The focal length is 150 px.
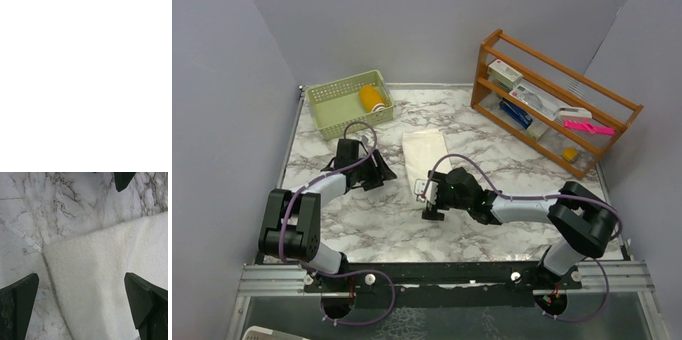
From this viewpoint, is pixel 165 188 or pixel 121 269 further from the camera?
pixel 165 188

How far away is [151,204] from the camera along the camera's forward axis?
0.272 meters

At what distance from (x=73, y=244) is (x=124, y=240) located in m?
0.077

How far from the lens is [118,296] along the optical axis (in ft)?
0.718

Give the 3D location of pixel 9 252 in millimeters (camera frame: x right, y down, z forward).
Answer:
(-86, -4, 178)

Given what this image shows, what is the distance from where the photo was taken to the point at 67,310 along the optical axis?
0.186 metres

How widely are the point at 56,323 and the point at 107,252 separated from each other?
0.113 metres

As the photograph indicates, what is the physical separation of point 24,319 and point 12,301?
0.026 m

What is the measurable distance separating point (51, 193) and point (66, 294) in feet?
0.441

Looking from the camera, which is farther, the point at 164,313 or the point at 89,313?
the point at 89,313

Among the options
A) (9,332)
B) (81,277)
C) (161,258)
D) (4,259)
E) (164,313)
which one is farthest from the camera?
(161,258)

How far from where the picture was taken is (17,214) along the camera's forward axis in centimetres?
18.6

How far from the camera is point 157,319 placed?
3.21 inches

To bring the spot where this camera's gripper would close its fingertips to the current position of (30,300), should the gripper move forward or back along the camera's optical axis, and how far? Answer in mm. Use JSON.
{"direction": "back", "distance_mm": 21}

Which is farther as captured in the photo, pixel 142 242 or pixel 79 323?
pixel 142 242

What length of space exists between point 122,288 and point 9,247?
16.0 centimetres

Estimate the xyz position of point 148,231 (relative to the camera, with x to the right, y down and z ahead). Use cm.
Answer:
(9.9, -3.7, 22.9)

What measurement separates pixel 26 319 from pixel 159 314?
0.318ft

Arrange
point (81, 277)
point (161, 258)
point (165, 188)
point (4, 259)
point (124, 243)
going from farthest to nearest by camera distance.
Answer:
point (165, 188) → point (161, 258) → point (124, 243) → point (81, 277) → point (4, 259)

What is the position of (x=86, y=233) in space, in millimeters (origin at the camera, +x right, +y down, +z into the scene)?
(3, -32, 216)

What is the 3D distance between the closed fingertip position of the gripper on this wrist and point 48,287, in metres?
0.061

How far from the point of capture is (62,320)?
19.0 cm

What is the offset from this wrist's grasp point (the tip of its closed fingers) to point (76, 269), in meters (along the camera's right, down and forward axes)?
(-0.007, -0.002, 0.046)

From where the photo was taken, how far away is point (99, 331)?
0.204m

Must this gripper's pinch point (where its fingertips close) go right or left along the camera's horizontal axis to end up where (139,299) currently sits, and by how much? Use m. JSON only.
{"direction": "right", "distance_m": 0.043}

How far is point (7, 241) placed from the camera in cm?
17.9

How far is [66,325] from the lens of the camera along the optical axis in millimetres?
192
